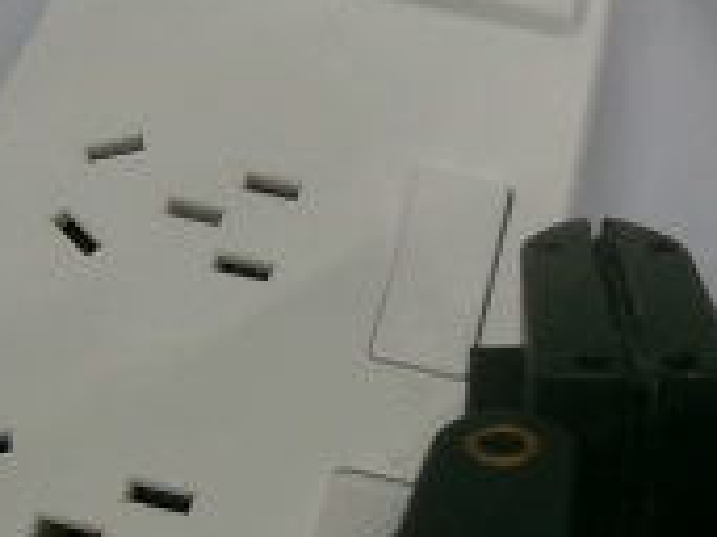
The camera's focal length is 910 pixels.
1. Would you say the surface at (433, 446) is behind the white power strip at (161, 291), depth-wise, from the camera's view? True or false?
False.
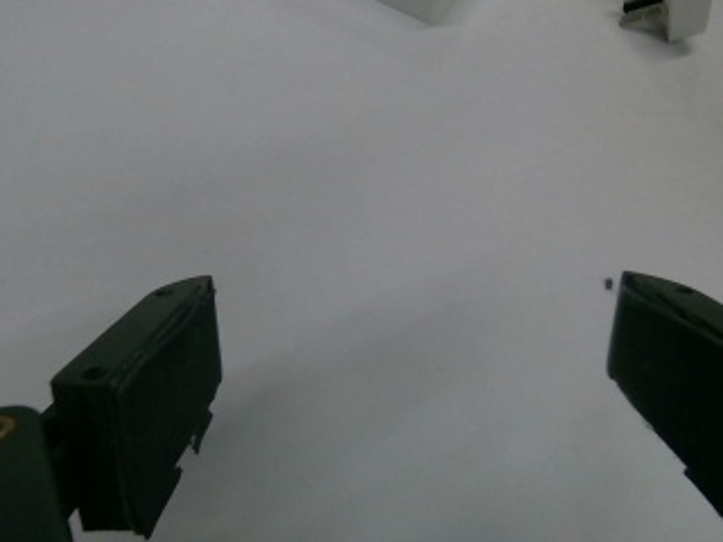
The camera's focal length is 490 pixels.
2. Would you say the surface at (518, 211) is behind the surface at (290, 281), depth-wise, from the camera's view? True or false?
True.
